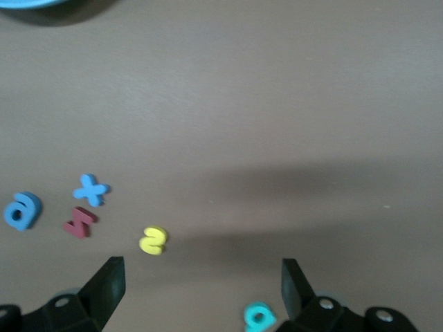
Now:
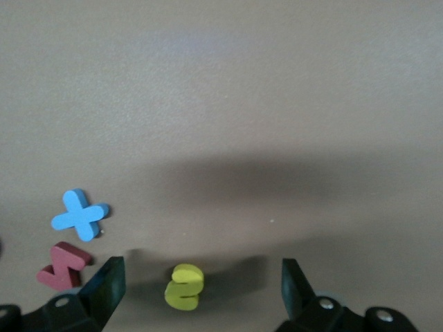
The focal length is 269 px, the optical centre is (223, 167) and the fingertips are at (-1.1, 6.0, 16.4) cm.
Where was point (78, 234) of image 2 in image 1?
[89, 202]
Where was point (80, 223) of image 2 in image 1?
[90, 195]
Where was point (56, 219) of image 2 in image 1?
[75, 191]
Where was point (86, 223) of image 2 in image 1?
[94, 195]
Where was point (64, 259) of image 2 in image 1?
[80, 217]
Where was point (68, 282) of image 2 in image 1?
[81, 231]
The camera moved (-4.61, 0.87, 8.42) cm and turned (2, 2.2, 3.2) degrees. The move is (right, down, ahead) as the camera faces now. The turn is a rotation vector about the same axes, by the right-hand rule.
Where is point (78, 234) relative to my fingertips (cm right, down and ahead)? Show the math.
Same point in image 1: (89, 202)
Lens distortion: small
With the camera's turn undone = (89, 202) rotated by (-2, -2.2, -3.2) degrees = (78, 220)
Parallax in y = 220 - 234 = -14 px
Pixels from centre = 220 - 167 = 53 px
Depth = (focal length · move down - pixels from centre · move ahead) / parallax = (269 · 0.87 - 53 · 8.42) / (-14) = (234.03 - 446.26) / (-14) = -212.23 / (-14) = 15.2 cm
Right of the camera ≈ -8.3 cm
Down from the camera ≈ 3.9 cm
From the fingertips = (right, down, depth) - fingertips = (-8.3, 3.9, 15.2) - (-1.1, 6.0, 16.4) = (-7.2, -2.1, -1.2) cm
Between the fingers? no
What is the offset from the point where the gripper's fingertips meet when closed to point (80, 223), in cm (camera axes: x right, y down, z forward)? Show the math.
Same point in image 1: (90, 195)
Lens distortion: small, but there's too little parallax to triangulate reliably
Depth by eye ≈ 15.0 cm
Right of the camera = (x - centre x) · depth / focal length = (80 - 223) · 15.0 / 269 = -8.0 cm
Down from the camera = (y - centre y) · depth / focal length = (223 - 167) · 15.0 / 269 = 3.1 cm
From the fingertips = (right, down, depth) - fingertips = (-8.0, 3.1, 15.0) - (-1.1, 6.0, 16.4) = (-6.9, -2.9, -1.4) cm
Between the fingers? no
